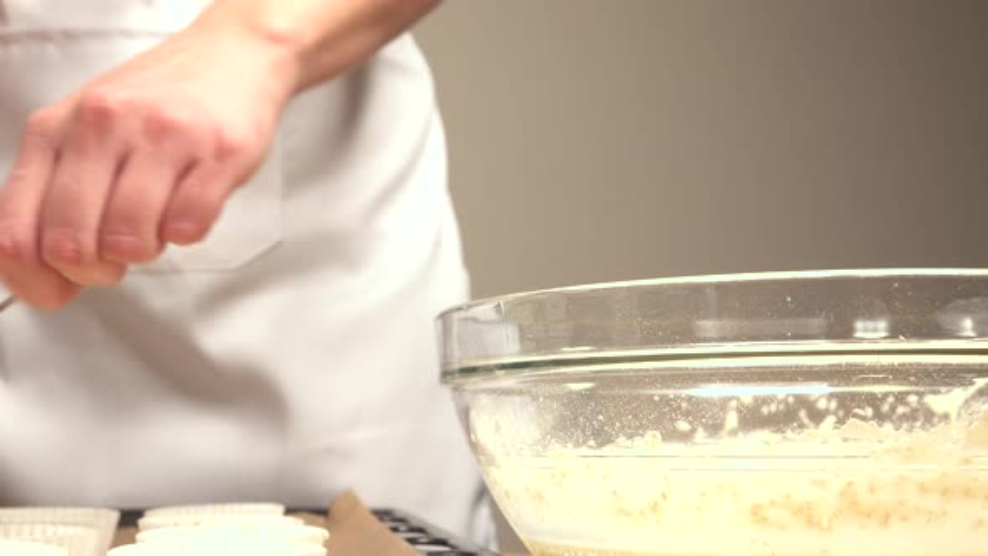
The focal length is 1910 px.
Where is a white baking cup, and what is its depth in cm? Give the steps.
Position in the image: (240, 531)
Edges: (138, 535), (329, 533)
Size in the image = √((329 - 138)² + (535 - 533)²) = 191 px
True size ≈ 6.8 cm
Depth = focal length · true size / size in the image = 1910 · 6.8 / 191 = 68.0 cm
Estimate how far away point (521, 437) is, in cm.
56.4
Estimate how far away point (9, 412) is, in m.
0.890
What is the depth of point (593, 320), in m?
0.536
